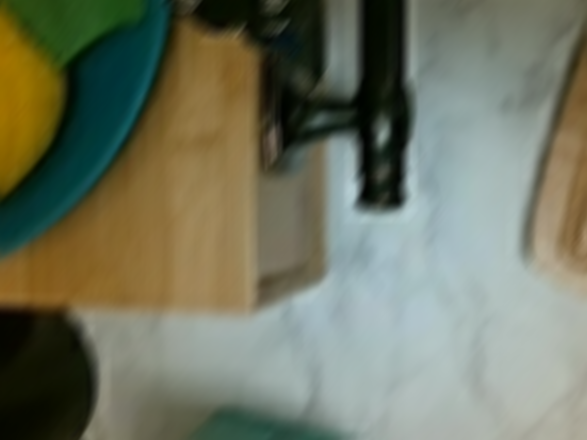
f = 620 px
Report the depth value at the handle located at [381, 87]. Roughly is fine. 28 centimeters
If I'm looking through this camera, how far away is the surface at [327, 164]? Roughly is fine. 38 centimeters
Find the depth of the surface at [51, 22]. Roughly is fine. 24 centimeters
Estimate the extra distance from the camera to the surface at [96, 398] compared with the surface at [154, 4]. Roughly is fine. 18 centimeters
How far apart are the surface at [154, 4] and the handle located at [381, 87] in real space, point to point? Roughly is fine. 10 centimeters
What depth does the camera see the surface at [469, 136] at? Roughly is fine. 35 centimeters
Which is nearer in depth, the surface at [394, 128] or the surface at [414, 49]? The surface at [394, 128]
